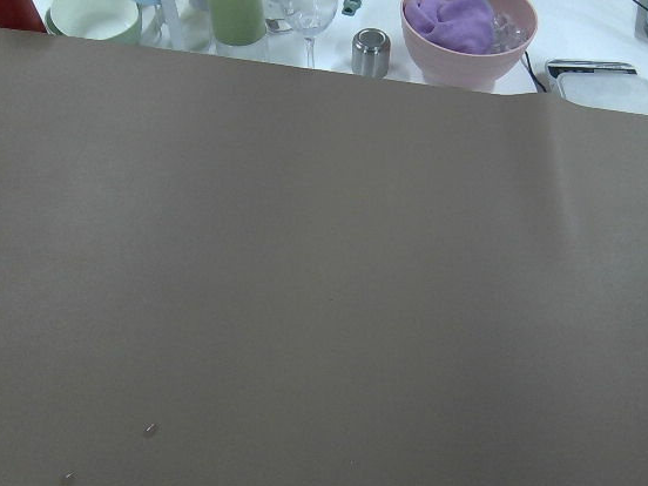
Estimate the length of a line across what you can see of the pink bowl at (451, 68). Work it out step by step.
Physical span ≈ 18.7 cm
Edge pixels: (404, 35), (533, 35)
Apparent span = 533 − 404 = 129 px
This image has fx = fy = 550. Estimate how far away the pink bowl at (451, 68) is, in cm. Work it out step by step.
Depth = focal length × physical span / apparent span = 550 × 18.7 / 129 = 79.7 cm
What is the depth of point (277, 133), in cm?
61.6
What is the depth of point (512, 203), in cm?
58.3
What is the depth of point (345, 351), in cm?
48.2
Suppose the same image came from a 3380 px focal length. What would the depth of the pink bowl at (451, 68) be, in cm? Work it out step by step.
Depth = focal length × physical span / apparent span = 3380 × 18.7 / 129 = 490.0 cm
